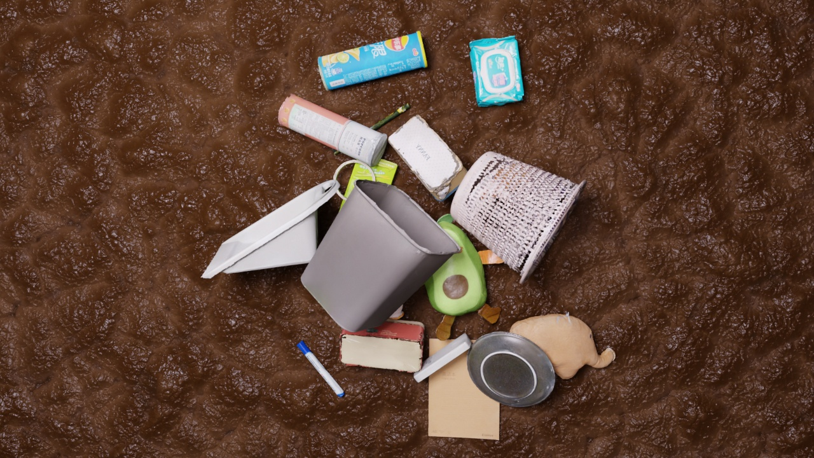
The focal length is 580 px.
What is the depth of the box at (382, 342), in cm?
118.7
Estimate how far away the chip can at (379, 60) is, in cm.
116.9
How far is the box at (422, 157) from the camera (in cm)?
114.7
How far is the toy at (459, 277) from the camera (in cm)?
117.6
